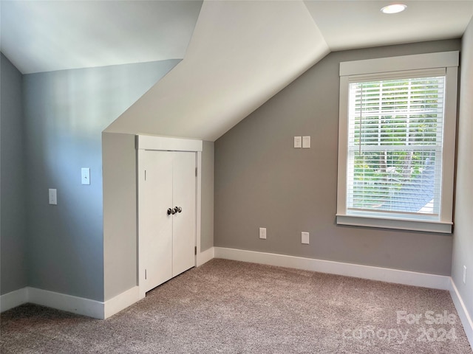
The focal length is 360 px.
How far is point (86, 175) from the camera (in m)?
2.625
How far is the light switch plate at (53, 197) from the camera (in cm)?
278.1
